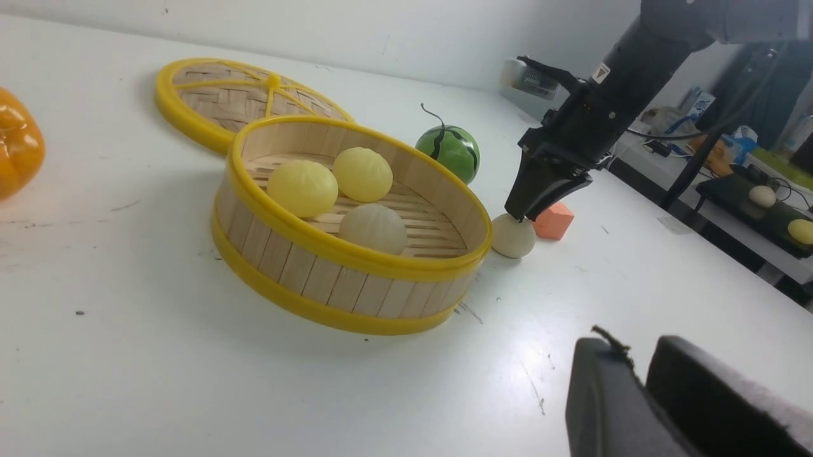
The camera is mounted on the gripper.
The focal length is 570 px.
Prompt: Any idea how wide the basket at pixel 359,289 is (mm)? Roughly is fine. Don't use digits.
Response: One hundred ninety-eight millimetres

